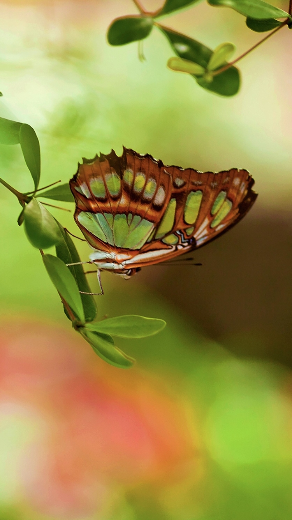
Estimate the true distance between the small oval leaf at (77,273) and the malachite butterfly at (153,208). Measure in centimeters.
3.2

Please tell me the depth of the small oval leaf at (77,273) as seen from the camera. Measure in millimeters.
143

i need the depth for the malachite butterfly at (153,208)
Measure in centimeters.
16.0

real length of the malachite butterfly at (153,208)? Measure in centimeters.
5.3

